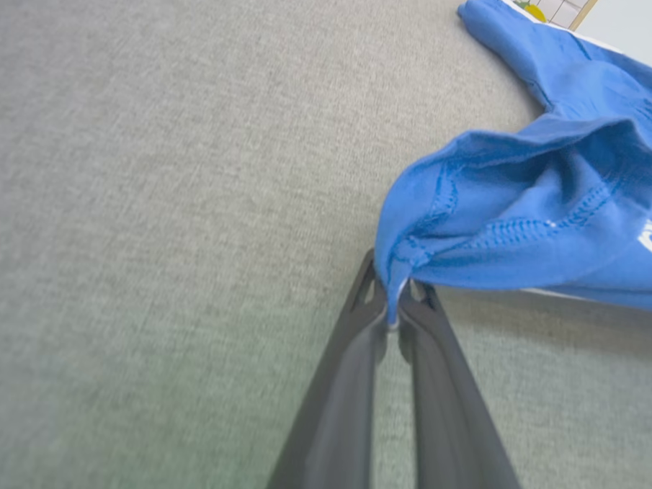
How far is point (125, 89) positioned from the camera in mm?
168

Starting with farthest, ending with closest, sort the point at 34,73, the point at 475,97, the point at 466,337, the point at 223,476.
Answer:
the point at 475,97 > the point at 34,73 > the point at 466,337 > the point at 223,476

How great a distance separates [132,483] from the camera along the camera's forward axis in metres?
0.115

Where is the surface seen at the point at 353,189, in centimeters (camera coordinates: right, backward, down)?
(1.2, -16.1, -2.6)

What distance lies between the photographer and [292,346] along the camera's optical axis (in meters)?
0.133

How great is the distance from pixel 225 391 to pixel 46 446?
0.052 meters

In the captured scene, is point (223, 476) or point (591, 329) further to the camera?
point (591, 329)

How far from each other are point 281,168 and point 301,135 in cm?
2.2

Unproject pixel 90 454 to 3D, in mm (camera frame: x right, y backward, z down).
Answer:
(-71, -116, 63)

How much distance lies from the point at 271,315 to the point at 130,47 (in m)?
0.151

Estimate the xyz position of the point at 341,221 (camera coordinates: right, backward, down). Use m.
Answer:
(0.007, -0.154, -0.010)

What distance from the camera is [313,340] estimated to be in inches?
5.29

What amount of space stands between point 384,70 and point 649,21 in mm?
1111

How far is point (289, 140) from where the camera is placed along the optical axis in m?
0.168

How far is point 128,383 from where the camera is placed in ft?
0.405

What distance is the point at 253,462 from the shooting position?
120 mm

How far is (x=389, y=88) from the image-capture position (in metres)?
0.196

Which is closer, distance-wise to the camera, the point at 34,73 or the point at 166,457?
the point at 166,457

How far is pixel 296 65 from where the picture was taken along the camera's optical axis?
0.192 meters

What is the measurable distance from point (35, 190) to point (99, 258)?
0.122ft

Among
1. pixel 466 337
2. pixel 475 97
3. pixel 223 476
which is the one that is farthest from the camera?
pixel 475 97

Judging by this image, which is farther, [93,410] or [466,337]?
[466,337]

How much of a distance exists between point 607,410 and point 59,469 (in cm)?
20.2
